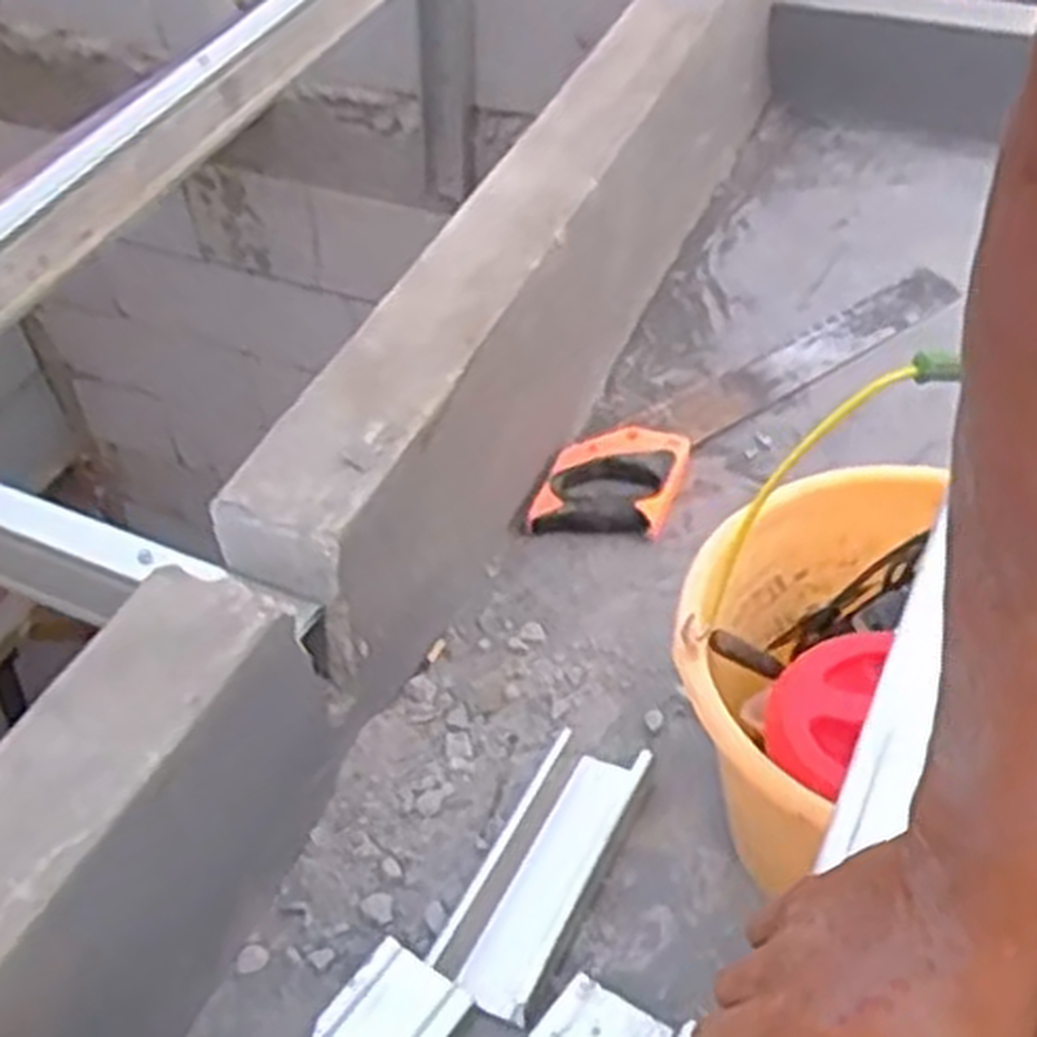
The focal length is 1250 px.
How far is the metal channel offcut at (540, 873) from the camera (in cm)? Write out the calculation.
Edges: (641, 751), (505, 1022)
True size ≈ 21.4 cm
Apparent size = sqrt((641 - 505)^2 + (1022 - 751)^2) = 303 px
Depth = focal length * true size / apparent size = 1250 * 21.4 / 303 = 88.3 cm
